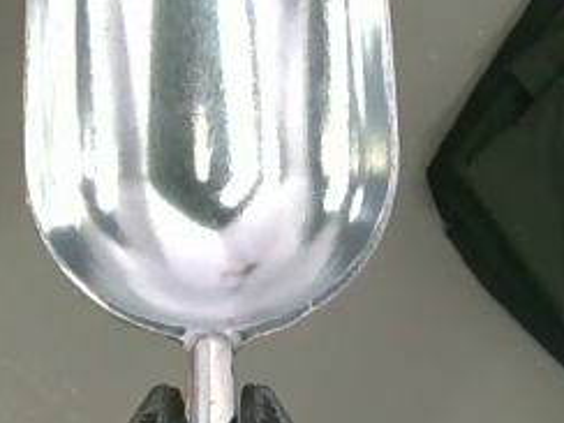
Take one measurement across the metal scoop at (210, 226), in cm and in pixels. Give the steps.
True size ≈ 5.0 cm
Endpoints: (40, 226), (382, 226)
Size in the image = 382 - 40 = 342 px
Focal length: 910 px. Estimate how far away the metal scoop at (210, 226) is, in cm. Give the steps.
Distance = focal length × true size / size in the image = 910 × 5.0 / 342 = 13.3 cm
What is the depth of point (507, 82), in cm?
42.5
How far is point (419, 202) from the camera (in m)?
0.443
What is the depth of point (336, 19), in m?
0.131
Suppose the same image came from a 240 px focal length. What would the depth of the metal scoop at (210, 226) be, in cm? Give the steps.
Distance = focal length × true size / size in the image = 240 × 5.0 / 342 = 3.5 cm
